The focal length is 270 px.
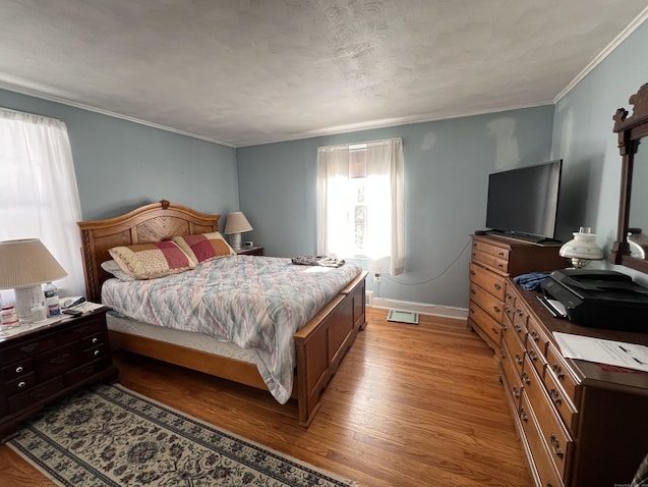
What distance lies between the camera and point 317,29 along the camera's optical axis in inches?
61.8

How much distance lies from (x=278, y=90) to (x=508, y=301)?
2622 mm

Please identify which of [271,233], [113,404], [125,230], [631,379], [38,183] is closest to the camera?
[631,379]

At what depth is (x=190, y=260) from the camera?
119 inches

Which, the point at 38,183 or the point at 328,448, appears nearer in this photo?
the point at 328,448

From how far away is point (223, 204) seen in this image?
4314 mm

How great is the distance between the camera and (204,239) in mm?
3474

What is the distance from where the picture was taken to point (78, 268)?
261 cm

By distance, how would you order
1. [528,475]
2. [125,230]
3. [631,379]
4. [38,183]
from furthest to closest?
[125,230], [38,183], [528,475], [631,379]

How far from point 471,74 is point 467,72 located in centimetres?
6

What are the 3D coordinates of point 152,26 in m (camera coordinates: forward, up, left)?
(1.51, 1.23, 0.98)

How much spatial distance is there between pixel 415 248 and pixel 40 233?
391 cm

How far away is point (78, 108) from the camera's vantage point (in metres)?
2.62

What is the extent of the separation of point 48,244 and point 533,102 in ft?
16.2

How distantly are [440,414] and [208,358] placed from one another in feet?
5.74

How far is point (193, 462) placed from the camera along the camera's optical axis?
152cm

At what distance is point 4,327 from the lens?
180 cm

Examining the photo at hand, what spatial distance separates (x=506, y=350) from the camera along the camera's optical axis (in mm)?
2016

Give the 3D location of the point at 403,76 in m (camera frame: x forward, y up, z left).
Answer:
(2.19, 1.37, -0.65)

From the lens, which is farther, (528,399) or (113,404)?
(113,404)

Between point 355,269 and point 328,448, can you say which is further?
point 355,269

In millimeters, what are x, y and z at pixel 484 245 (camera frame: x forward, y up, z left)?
(2619, -15, -1584)

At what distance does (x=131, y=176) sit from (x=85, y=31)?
5.92 feet
